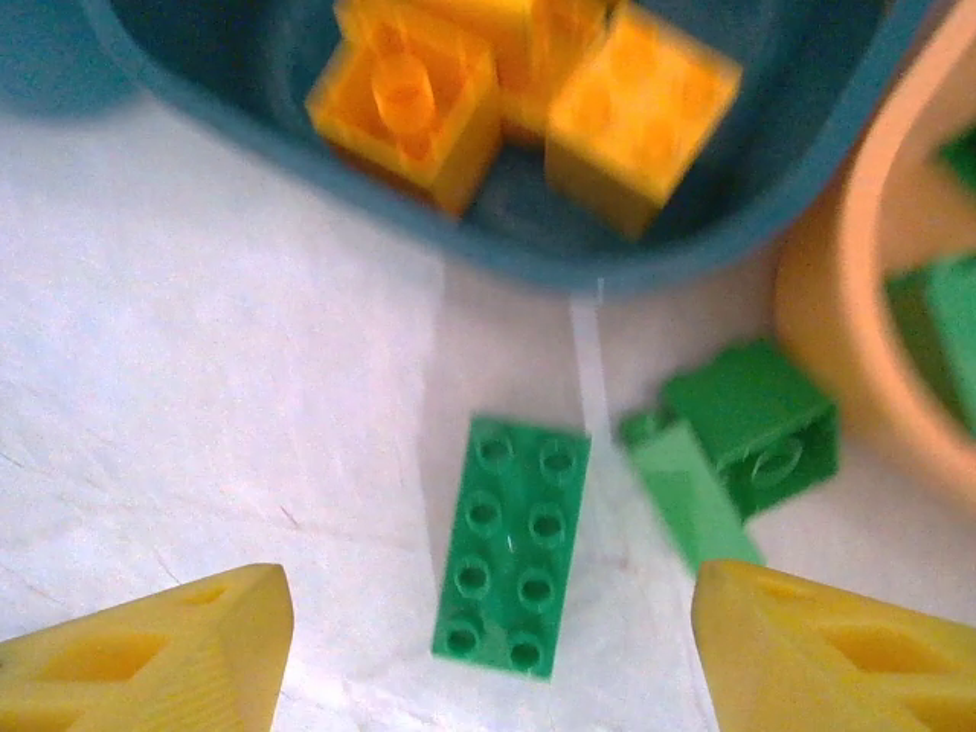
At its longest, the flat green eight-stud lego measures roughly 6.3 cm.
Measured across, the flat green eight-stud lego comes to 3.1 cm.
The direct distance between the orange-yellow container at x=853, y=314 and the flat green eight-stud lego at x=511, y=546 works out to 9.2 cm.
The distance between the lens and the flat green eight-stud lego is 15.0 cm.
